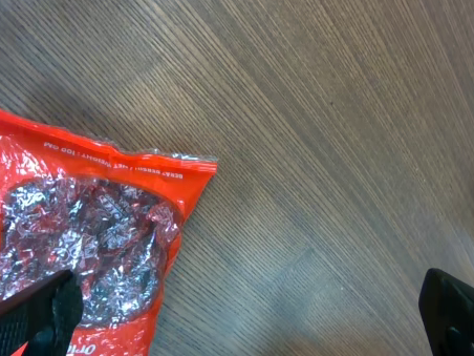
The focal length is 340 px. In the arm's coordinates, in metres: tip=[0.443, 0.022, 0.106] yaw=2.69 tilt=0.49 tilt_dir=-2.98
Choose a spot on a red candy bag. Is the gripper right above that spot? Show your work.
Red candy bag: pixel (84, 205)
Spot straight below the gripper: (178, 202)
Gap right in the picture ~ -0.044 m
Gap up in the picture ~ 0.004 m
Picture right, in the arm's axes = (cos(yaw), sin(yaw)) = (cos(2.69), sin(2.69)) = (-0.900, 0.436)
Picture up, in the arm's axes = (-sin(yaw), cos(yaw)) = (-0.436, -0.900)
Move = gap right * picture right + gap up * picture up = -0.044 * (-0.900, 0.436) + 0.004 * (-0.436, -0.900) = (0.038, -0.023) m
Goal = tip + move = (0.443, 0.022) + (0.038, -0.023) = (0.481, -0.001) m
Length of the move = sqrt(0.038**2 + (-0.023)**2) = 0.044 m
Lined up (within 0.02 m)? 0.044 >= 0.02, so no
